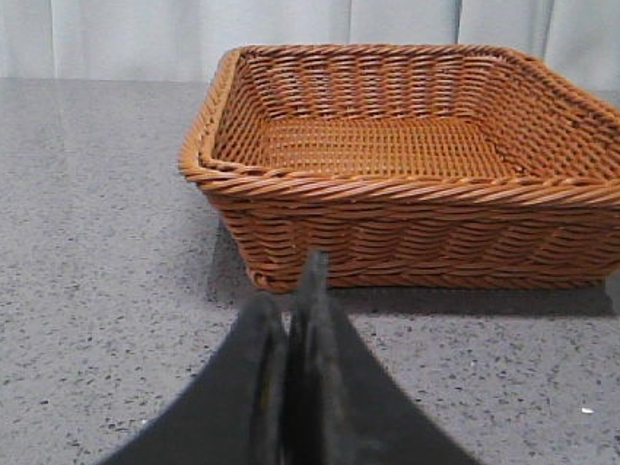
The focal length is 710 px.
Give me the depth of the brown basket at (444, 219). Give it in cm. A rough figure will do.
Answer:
30 cm
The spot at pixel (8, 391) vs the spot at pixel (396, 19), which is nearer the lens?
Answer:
the spot at pixel (8, 391)
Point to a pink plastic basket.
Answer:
not in view
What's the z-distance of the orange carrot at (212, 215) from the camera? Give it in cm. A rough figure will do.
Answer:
not in the image
